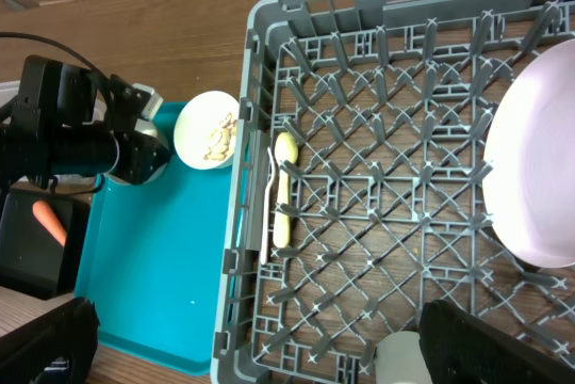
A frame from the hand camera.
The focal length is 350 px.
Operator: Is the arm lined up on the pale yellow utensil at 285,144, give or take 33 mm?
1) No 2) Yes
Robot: 1
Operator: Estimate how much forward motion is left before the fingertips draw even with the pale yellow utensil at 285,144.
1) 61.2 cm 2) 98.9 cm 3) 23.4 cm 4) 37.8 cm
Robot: 4
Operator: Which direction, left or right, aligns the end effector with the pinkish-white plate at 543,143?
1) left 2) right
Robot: 2
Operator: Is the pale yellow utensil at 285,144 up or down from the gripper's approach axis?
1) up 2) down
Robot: 2
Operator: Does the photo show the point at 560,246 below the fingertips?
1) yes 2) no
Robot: 2
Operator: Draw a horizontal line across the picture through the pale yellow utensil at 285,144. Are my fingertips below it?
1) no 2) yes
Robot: 2
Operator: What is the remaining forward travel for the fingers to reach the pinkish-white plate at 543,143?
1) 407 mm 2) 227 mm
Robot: 2
